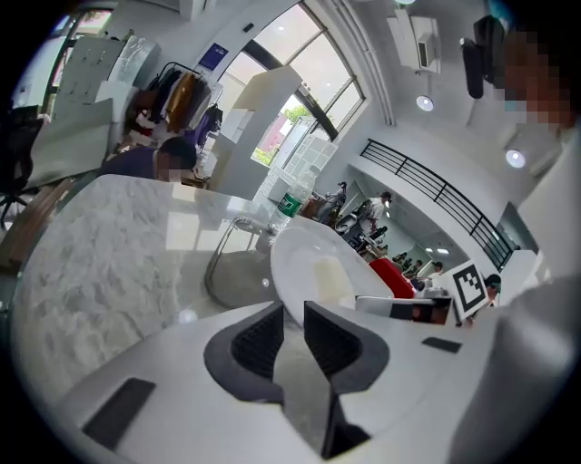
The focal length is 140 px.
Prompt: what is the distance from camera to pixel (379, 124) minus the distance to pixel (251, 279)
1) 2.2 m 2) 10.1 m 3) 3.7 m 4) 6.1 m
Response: 3)

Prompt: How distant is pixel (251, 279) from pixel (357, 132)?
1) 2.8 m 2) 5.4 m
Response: 2)

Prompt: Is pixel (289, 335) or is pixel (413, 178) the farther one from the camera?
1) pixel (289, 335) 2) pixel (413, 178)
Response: 2)

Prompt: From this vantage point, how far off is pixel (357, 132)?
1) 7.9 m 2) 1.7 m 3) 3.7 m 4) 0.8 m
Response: 3)

